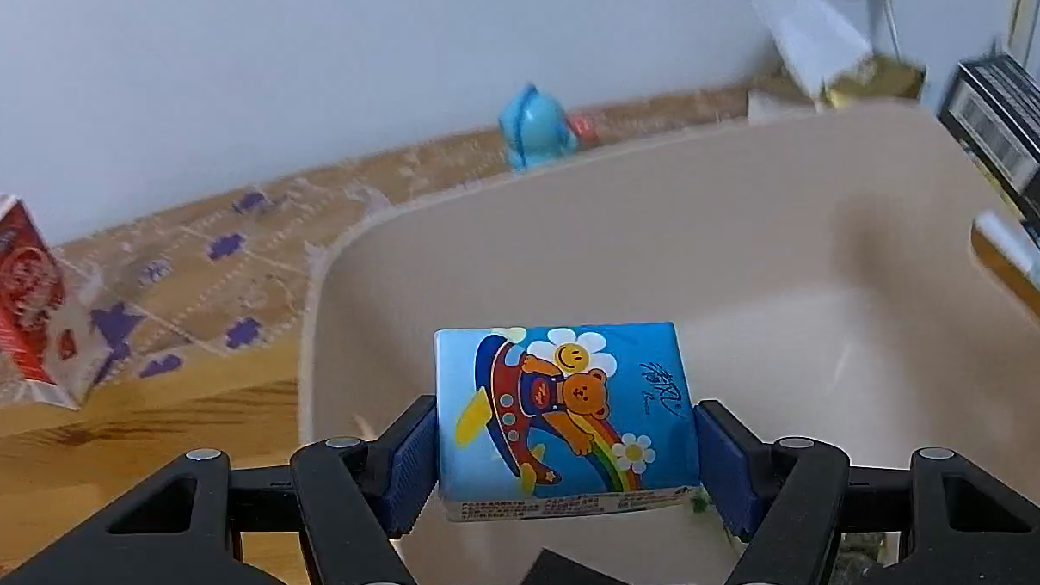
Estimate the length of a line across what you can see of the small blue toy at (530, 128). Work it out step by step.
Real size ≈ 4.6 cm
Endpoints: (504, 142), (565, 112)
Size in pixels = √((565 − 504)² + (142 − 112)²) = 68 px
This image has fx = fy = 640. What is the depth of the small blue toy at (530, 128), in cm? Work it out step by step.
Depth = focal length × real size ÷ size in pixels = 640 × 4.6 ÷ 68 = 43.3 cm
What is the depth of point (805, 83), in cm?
40.3
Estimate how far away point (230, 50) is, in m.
0.427
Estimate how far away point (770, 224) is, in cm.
30.4
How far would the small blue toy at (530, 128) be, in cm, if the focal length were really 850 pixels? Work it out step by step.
Depth = focal length × real size ÷ size in pixels = 850 × 4.6 ÷ 68 = 57.5 cm
